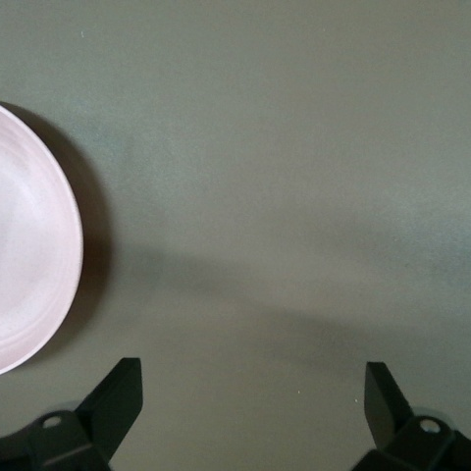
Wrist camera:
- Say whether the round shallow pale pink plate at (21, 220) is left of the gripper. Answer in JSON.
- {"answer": true}
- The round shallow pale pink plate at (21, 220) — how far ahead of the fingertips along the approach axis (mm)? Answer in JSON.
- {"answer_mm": 105}
